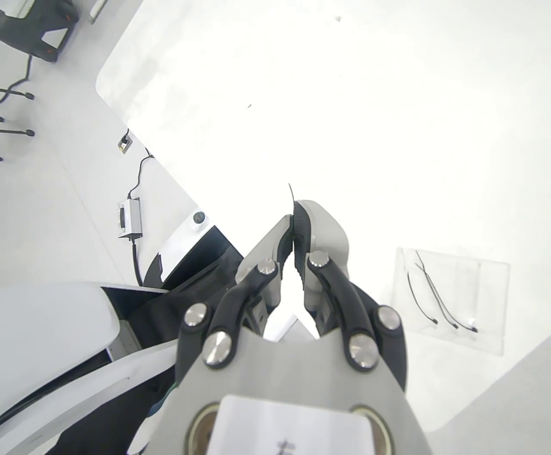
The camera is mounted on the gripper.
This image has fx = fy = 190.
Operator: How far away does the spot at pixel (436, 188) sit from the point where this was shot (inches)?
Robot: 10 inches
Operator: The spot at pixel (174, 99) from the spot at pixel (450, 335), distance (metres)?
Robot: 0.63 metres
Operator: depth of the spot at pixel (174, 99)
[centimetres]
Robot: 42 centimetres
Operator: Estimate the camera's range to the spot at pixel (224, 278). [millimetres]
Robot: 756 millimetres
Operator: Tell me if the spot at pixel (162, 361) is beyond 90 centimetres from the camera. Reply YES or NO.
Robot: NO
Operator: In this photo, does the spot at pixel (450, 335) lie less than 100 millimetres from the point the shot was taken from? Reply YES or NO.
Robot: NO
